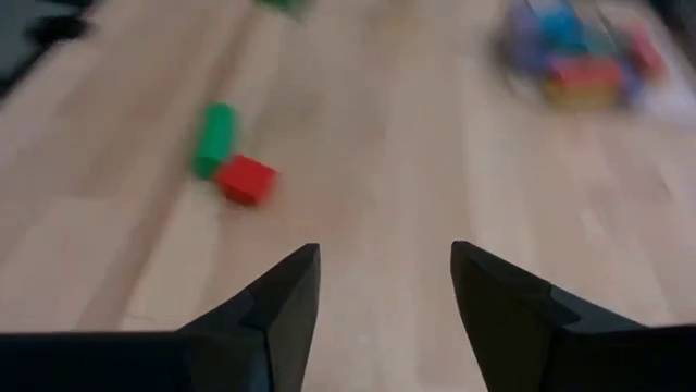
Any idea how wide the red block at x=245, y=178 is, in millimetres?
40 mm
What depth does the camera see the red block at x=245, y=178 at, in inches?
10.4 in
